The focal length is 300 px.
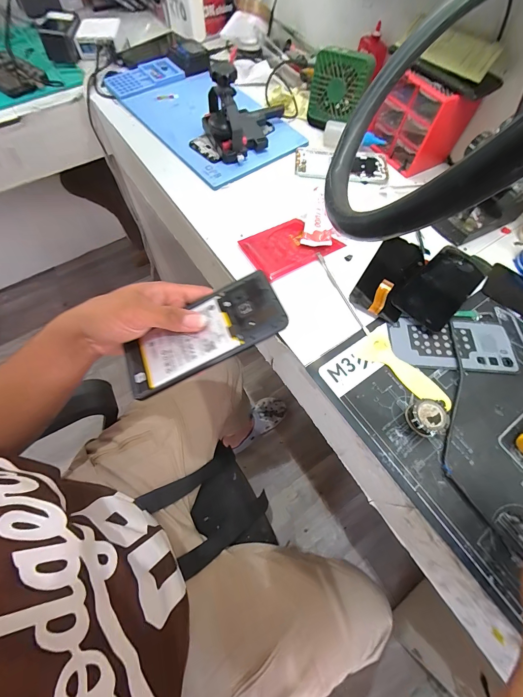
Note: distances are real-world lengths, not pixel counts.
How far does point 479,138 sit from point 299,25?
2.057 ft

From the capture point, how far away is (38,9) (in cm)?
62.0

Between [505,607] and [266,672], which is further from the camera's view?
[266,672]

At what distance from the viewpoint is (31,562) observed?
19.1cm

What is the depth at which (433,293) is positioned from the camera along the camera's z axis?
414 millimetres

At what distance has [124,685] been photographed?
0.665 ft

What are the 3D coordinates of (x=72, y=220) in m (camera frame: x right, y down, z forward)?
(-0.718, -0.487, 1.122)

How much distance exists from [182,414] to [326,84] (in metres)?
0.639

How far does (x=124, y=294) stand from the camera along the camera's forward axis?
11.34 inches

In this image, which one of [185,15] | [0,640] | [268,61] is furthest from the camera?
[185,15]

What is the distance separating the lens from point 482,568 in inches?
11.26

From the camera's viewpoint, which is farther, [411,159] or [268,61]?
[268,61]

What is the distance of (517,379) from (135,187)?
0.882 metres

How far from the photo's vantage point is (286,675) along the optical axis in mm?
378

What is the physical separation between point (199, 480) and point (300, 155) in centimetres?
62.1

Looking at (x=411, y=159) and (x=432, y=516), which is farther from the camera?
(x=411, y=159)

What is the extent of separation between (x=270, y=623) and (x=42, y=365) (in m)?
0.445

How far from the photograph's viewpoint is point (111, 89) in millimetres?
584

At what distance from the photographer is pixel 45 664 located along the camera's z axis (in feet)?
0.557

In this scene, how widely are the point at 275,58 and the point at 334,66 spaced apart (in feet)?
0.842

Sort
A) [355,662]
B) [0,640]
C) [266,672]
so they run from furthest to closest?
1. [355,662]
2. [266,672]
3. [0,640]

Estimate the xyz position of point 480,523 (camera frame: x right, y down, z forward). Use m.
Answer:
(0.224, 0.179, 0.302)

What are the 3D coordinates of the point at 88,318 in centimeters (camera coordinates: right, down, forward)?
(-16.7, -2.9, 28.6)
